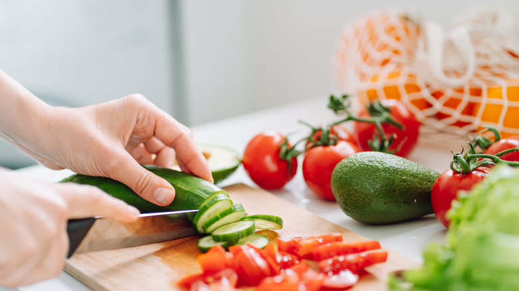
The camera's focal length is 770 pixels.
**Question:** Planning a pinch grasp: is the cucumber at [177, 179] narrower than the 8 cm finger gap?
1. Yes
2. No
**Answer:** 1

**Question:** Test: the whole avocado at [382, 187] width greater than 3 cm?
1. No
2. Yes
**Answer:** 2

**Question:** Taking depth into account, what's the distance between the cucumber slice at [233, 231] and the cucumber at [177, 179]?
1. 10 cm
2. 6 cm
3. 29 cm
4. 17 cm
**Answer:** 1

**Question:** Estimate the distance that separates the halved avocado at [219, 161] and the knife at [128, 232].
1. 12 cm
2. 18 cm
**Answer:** 2

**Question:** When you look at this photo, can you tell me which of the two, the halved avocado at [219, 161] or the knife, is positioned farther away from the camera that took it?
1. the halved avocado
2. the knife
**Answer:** 1

